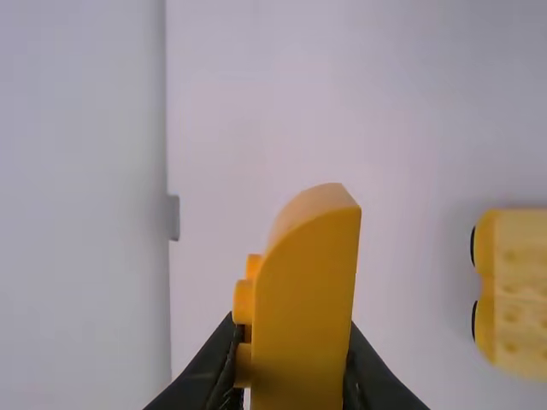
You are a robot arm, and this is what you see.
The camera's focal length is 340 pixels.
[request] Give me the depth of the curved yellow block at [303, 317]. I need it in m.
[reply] I'd estimate 0.059 m.
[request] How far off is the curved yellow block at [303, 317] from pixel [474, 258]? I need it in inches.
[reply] I'd say 6.9 in.
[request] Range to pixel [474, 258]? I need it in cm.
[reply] 19.5 cm, roughly.
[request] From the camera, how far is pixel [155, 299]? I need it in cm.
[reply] Estimated at 50.6 cm.
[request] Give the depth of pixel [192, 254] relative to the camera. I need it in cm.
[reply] 45.0 cm, roughly.
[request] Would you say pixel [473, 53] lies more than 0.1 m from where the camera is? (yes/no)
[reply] yes
